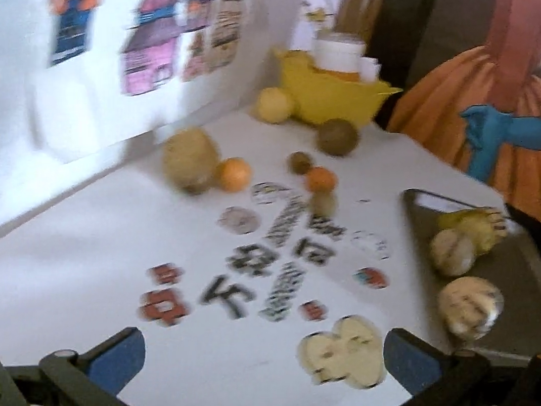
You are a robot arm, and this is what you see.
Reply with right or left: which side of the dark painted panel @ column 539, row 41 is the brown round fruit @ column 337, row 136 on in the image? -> Left
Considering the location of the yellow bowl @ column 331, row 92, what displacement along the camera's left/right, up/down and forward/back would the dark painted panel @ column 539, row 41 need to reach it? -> Left 22.0 in / down 10.1 in / back 3.9 in
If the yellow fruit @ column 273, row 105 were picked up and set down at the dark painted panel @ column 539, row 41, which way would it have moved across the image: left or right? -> Right
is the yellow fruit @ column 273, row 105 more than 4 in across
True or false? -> False
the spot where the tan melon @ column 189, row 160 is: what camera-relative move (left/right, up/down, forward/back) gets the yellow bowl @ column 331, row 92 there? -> Left 6.5 in / down 5.9 in / back 7.8 in
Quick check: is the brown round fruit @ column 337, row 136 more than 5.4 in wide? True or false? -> False
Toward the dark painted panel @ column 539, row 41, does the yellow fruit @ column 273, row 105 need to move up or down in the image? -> Up
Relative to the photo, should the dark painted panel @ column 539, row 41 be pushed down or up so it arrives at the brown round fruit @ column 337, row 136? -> Down
